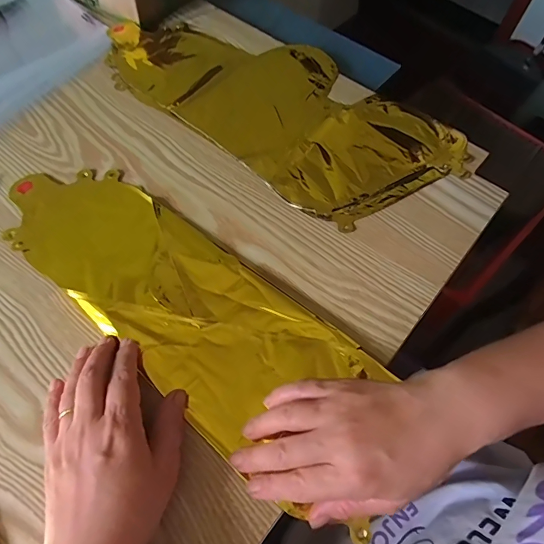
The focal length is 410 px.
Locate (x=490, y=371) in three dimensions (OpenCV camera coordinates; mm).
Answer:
(145, 66, 269)

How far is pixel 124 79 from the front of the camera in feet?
1.658

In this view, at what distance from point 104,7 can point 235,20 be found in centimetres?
18.0

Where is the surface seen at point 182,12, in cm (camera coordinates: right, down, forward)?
(-12.8, -37.4, 58.5)

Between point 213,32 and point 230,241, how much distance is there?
34.4cm

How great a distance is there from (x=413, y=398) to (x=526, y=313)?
2.321 ft

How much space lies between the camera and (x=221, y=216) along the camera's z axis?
1.344ft

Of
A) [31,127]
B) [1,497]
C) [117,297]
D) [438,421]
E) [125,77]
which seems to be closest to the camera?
[438,421]

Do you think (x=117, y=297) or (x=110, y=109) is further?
(x=110, y=109)

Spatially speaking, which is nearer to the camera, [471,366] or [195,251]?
[471,366]

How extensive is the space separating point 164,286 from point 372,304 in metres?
0.186

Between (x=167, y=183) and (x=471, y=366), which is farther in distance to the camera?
(x=167, y=183)

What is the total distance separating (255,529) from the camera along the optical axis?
27.7 centimetres

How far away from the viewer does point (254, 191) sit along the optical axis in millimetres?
425

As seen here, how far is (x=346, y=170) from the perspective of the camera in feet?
1.414

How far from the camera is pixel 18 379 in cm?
32.3

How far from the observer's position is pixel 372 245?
398 mm

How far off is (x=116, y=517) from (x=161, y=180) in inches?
12.11

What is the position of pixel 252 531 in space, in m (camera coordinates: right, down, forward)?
(-0.014, 0.177, 0.277)

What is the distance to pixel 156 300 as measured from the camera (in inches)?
13.80

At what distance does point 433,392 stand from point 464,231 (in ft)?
0.690

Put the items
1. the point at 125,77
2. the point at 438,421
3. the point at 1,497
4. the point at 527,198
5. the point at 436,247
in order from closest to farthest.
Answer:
the point at 438,421, the point at 1,497, the point at 436,247, the point at 125,77, the point at 527,198

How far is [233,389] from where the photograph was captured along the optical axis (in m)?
0.325
